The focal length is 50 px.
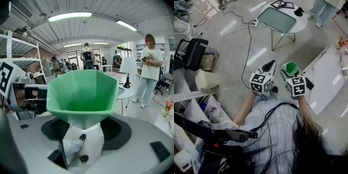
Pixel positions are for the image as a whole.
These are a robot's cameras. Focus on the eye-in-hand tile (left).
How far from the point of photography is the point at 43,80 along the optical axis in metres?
1.87

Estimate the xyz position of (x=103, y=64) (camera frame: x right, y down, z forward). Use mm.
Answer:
(1419, -1917, 4100)

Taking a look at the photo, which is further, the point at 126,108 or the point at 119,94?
the point at 126,108

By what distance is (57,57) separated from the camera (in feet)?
12.93

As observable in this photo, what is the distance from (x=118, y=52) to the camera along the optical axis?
442.9cm

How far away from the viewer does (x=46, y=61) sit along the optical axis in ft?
5.64

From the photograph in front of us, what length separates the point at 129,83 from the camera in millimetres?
546

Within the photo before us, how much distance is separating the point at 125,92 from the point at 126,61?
324 mm

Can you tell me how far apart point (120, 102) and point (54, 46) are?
15.581 ft

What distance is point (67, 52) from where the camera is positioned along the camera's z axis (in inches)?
153.81

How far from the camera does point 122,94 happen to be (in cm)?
45.3

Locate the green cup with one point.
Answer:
(82, 90)

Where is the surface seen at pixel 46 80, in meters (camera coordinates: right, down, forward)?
(-1.252, -0.202, 1.303)

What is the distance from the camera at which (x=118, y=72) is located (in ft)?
12.18

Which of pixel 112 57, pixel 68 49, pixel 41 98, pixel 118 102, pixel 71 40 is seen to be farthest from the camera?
pixel 112 57

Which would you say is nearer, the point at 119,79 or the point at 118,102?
the point at 118,102

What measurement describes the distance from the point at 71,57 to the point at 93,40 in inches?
91.82

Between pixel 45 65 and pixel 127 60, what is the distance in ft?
8.74
